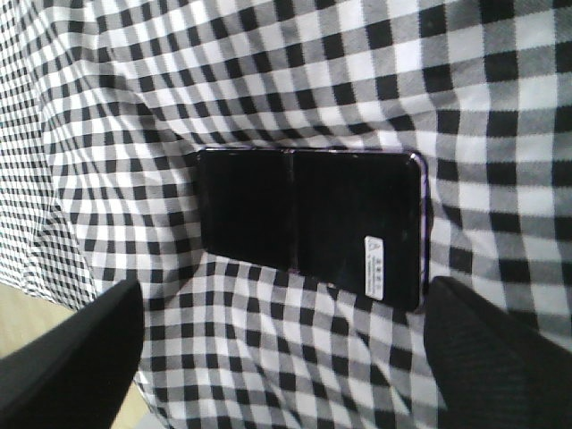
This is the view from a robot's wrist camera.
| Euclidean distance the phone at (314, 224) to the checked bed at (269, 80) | 8.3 cm |
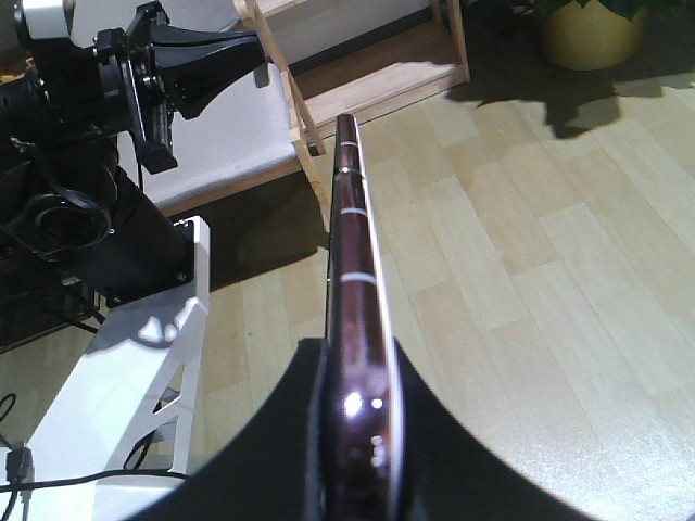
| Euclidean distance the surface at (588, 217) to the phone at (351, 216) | 135.1 cm |
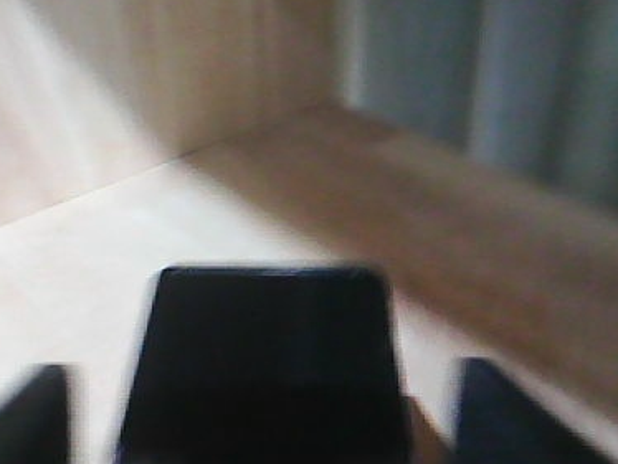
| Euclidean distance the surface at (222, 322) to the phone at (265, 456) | 3.6 cm |
